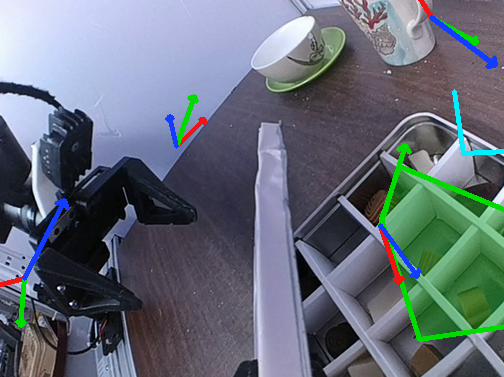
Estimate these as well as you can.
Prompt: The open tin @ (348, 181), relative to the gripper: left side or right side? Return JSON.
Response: {"answer": "right"}

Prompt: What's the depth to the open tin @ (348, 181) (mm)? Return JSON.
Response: {"answer_mm": 215}

